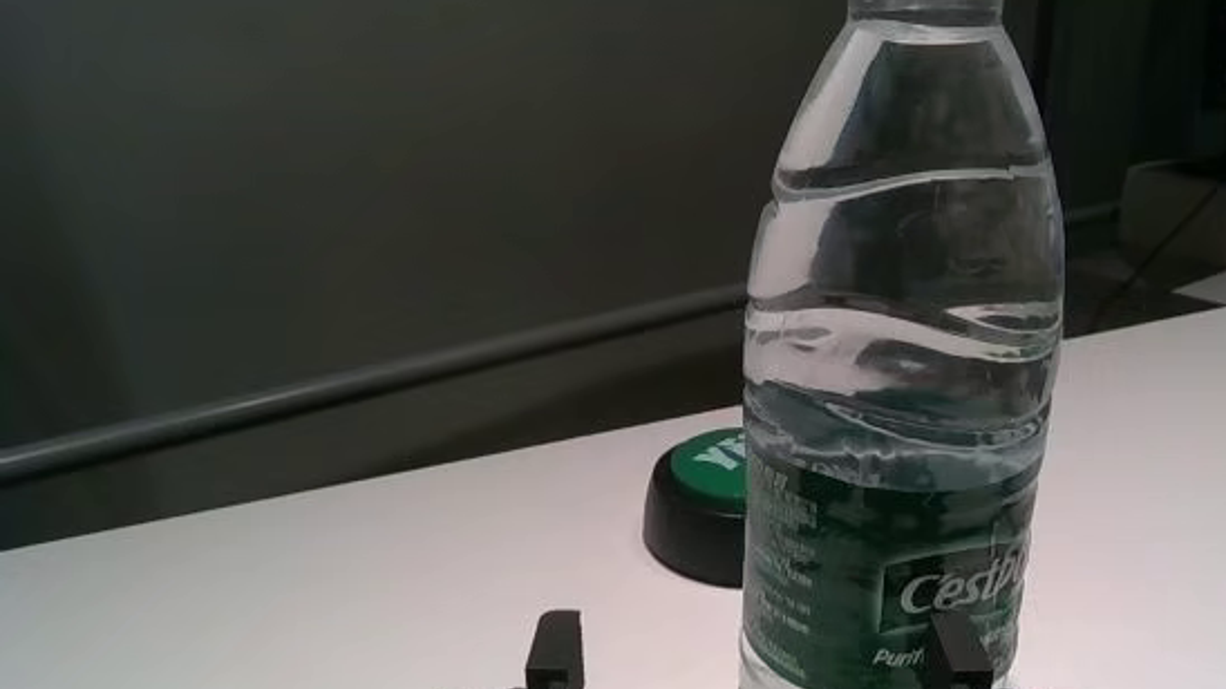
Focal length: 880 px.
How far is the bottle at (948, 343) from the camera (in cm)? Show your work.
Actual span ≈ 6.4 cm
Endpoints: (746, 329), (1059, 351)
Span in the image = √((1059 - 746)² + (351 - 329)²) = 314 px
Distance from the camera = focal length × actual span / span in the image = 880 × 6.4 / 314 = 17.9 cm
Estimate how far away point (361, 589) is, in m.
0.350
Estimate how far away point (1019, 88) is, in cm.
16.5
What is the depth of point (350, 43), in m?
0.748
